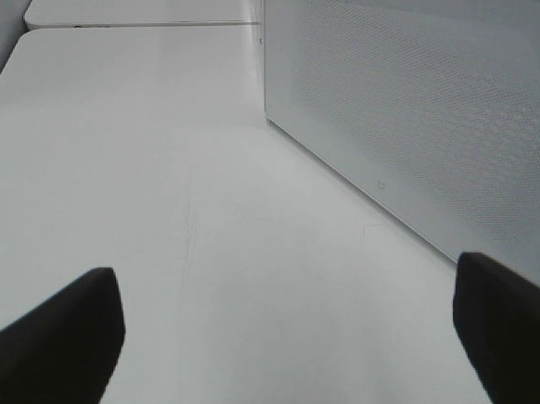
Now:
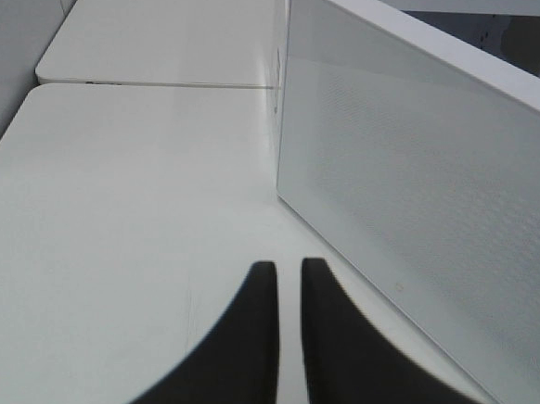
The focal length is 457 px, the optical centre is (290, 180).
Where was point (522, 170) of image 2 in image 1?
[480, 41]
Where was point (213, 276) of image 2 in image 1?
[209, 191]
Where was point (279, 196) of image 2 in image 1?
[268, 119]
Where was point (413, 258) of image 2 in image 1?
[391, 155]
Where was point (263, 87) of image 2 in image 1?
[249, 23]
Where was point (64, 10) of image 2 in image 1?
out of view
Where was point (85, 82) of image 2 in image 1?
[74, 26]
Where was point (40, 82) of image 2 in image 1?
[29, 28]
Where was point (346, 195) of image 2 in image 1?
[328, 104]
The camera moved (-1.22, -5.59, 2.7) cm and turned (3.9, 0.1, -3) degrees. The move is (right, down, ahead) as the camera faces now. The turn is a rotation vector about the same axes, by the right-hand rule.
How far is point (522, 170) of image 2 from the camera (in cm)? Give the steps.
Same point in image 1: (480, 41)
Lens distortion: small
Without the rotation = (480, 41) rotated by (-3.9, -0.1, 3) degrees = (482, 84)
Shift in y = 84 - 170 = -86 px
Pixels from centre = 84 - 180 = -96 px
Depth = (focal length * move down - pixels from centre * move ahead) / shift = (457 * (-5.59) - (-96) * 2.7) / (-86) = (-2554.63 - (-259.2)) / (-86) = -2295.43 / (-86) = 26.7 cm
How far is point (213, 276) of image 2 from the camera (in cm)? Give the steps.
Same point in image 1: (209, 191)
Lens distortion: small
Without the rotation = (209, 191) rotated by (-3.9, -0.1, 3) degrees = (207, 218)
Shift in y = 218 - 276 = -58 px
Pixels from centre = 218 - 180 = 38 px
Depth = (focal length * move down - pixels from centre * move ahead) / shift = (457 * (-5.59) - 38 * 2.7) / (-58) = (-2554.63 - 102.6) / (-58) = -2657.23 / (-58) = 45.8 cm
